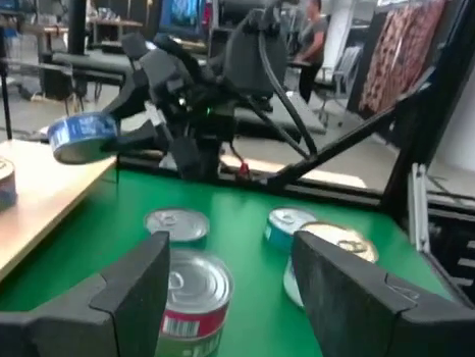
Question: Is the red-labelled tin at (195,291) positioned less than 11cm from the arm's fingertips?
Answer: no

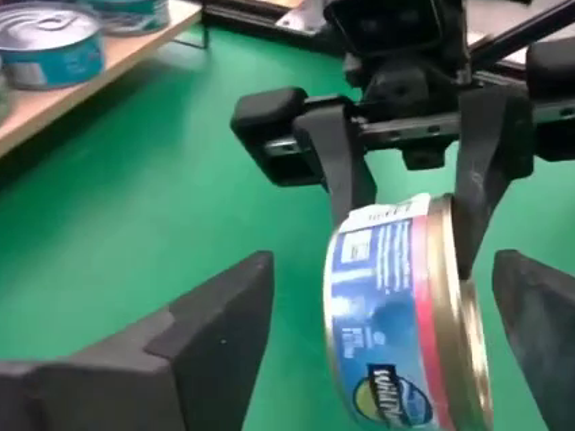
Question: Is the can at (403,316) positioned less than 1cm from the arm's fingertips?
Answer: no

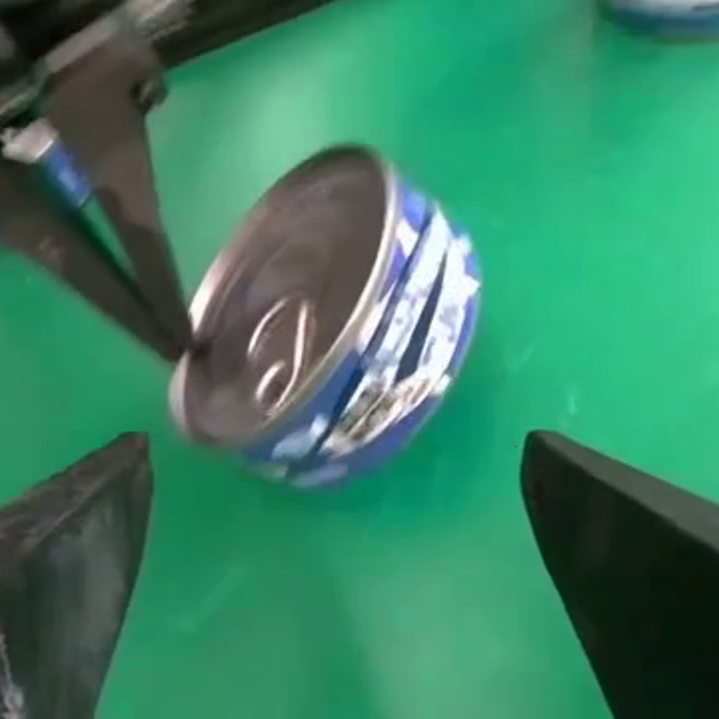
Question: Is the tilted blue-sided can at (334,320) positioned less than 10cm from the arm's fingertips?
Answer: yes

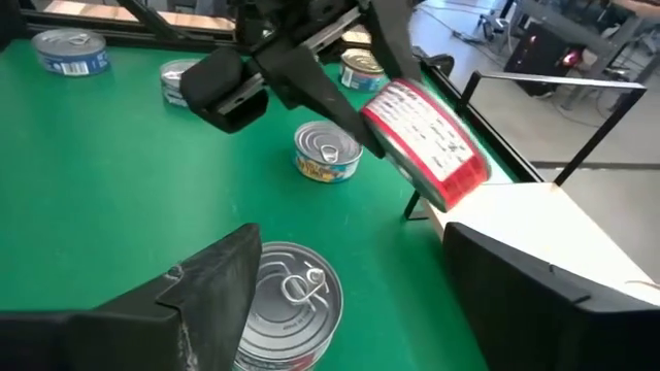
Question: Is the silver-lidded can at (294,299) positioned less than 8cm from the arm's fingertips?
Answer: no

